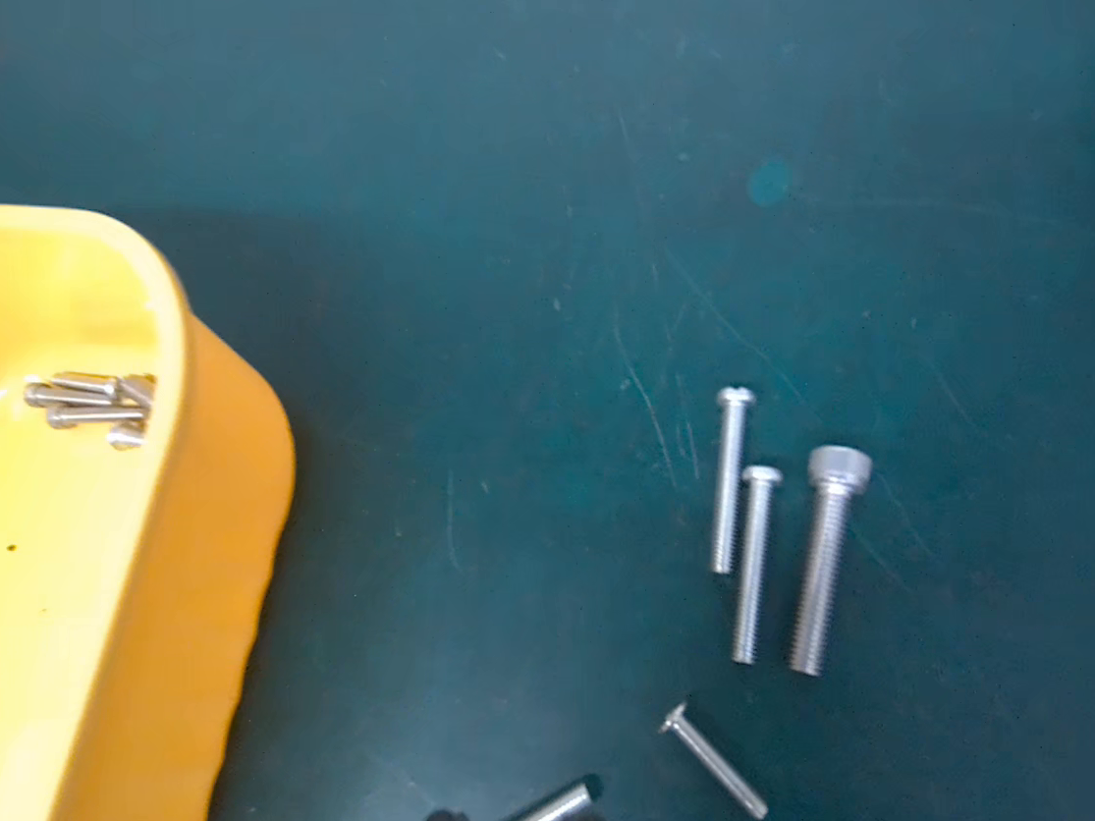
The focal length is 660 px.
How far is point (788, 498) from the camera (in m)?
0.164
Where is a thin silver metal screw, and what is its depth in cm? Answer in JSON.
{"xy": [737, 396], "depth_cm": 16.9}
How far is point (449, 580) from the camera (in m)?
0.180
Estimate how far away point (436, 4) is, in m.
0.243
